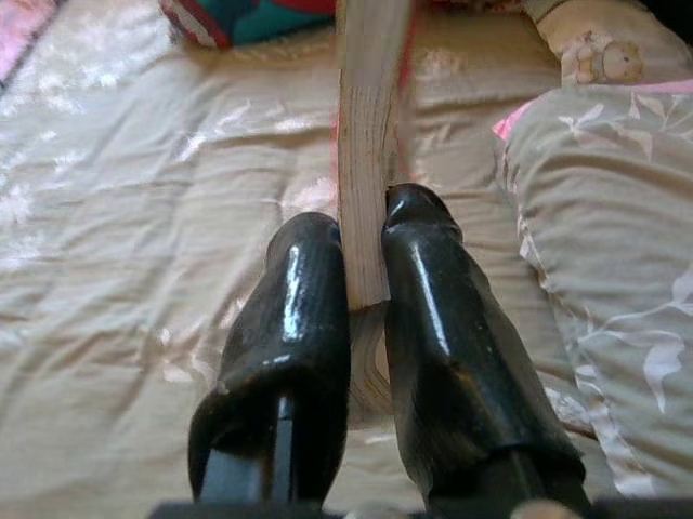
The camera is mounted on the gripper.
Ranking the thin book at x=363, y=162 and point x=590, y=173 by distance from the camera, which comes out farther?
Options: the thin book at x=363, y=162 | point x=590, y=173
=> point x=590, y=173
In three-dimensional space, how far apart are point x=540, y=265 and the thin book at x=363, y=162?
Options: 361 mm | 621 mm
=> 361 mm
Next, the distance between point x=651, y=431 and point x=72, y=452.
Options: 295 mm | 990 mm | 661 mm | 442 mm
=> 442 mm
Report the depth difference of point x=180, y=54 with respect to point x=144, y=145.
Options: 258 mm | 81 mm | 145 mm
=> 145 mm
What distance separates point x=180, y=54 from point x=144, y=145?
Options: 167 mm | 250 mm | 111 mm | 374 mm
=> 250 mm
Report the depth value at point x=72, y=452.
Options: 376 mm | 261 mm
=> 376 mm
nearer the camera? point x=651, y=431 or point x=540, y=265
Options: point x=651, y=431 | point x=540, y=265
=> point x=651, y=431
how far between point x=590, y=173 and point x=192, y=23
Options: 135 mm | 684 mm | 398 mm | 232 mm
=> 684 mm
